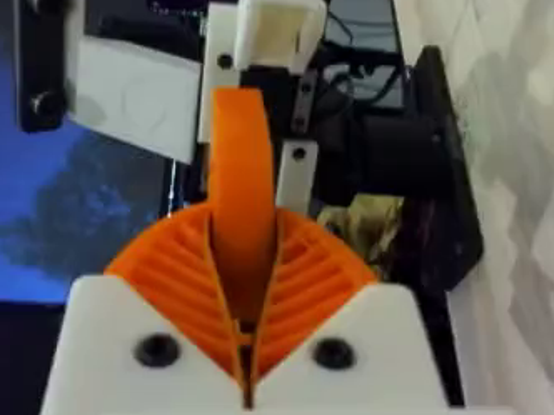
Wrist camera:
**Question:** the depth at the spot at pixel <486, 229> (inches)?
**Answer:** 16.6 inches

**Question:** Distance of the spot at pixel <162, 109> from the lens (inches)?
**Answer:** 13.6 inches

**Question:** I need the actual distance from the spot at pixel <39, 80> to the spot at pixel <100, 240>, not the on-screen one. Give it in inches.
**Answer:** 80.5 inches

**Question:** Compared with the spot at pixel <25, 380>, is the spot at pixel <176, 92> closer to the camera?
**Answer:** Yes

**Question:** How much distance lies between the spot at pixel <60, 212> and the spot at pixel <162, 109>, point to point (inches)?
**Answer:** 84.6 inches

